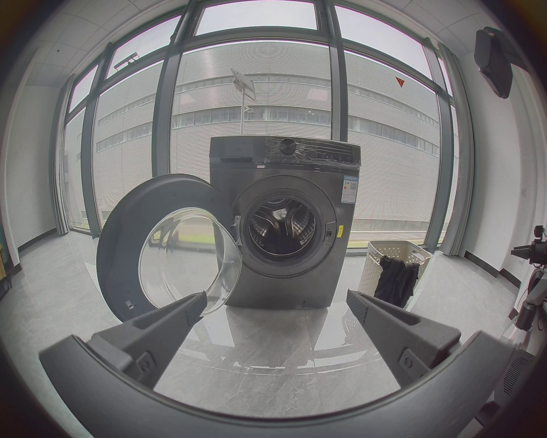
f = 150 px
**Question:** whether point 271,164 is farther from the viewer than the grey washing machine seen at 336,262
**Answer:** nope

**Question:** Compare the black garment seen at 398,280 with point 330,298: which one is closer to the camera?
**Answer:** the black garment seen at 398,280

**Question:** please estimate depth for point 391,225
Round it. Spell it out.
**Answer:** one hundred twenty-nine centimetres

**Question:** What distance is point 180,219 from the camera at? Round it. Spell it out.
**Answer:** thirty-three centimetres

